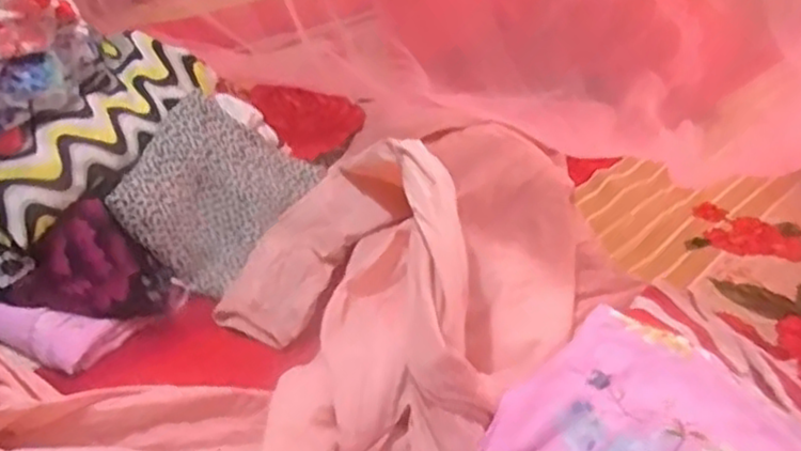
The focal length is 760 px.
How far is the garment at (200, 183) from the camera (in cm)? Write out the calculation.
Opposite edges: (259, 130), (153, 254)
Physical span ≈ 15.9 cm
Apparent span = √((259 − 153)² + (254 − 130)²) = 163 px
Depth = focal length × physical span ÷ apparent span = 760 × 15.9 ÷ 163 = 74.1 cm
